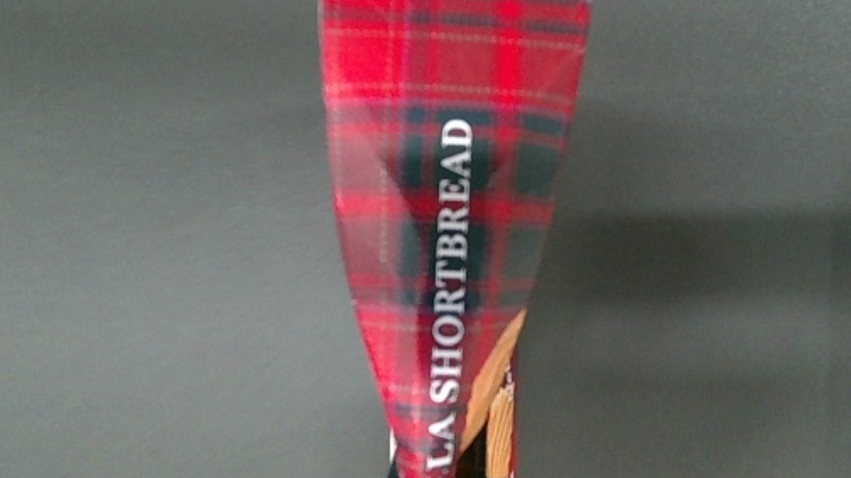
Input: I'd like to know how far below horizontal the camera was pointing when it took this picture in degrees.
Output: about 83°
